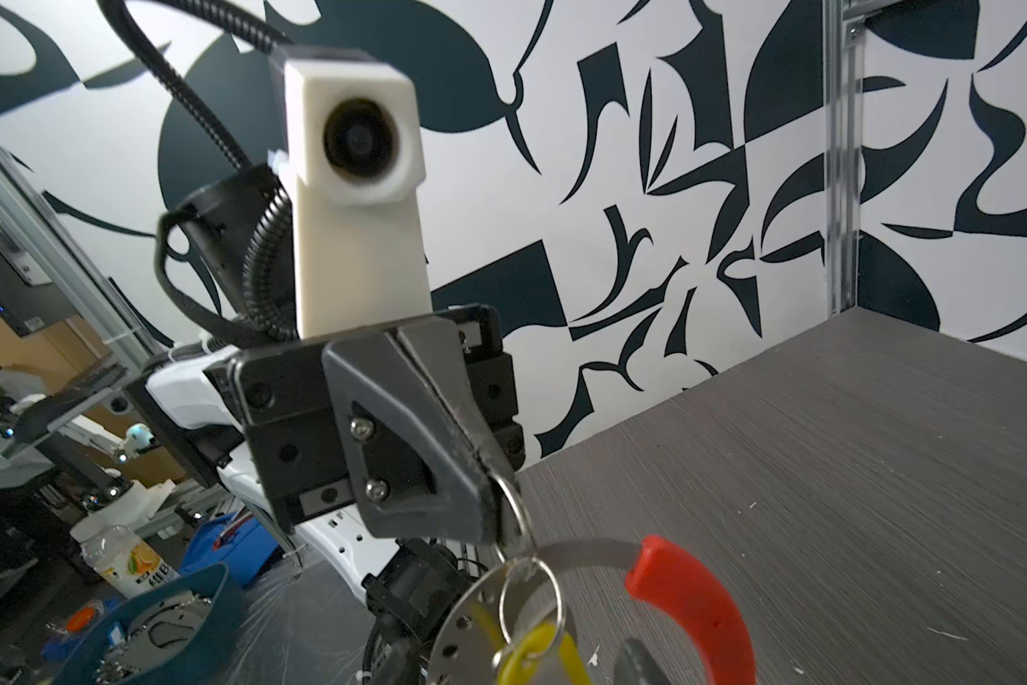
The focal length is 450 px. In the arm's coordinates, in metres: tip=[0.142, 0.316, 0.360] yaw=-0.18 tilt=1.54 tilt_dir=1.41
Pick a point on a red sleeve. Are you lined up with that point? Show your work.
Red sleeve: pixel (699, 624)
Spot straight below the gripper: below the image
Offset right in the image ≈ 0.041 m
Offset up in the image ≈ 0.021 m
Image right, in the arm's axes = (cos(yaw), sin(yaw)) = (cos(-0.18), sin(-0.18)) = (0.984, -0.179)
Image up, in the arm's axes = (-sin(yaw), cos(yaw)) = (0.179, 0.984)
Move = offset right × image right + offset up × image up = 0.041 × (0.984, -0.179) + 0.021 × (0.179, 0.984) = (0.044, 0.013) m
Target = tip + move = (0.142, 0.316) + (0.044, 0.013) = (0.186, 0.329) m
Distance to move = √(0.044² + 0.013²) = 0.046 m
Lined up (within 0.02 m)? 0.046 ≥ 0.02, so no
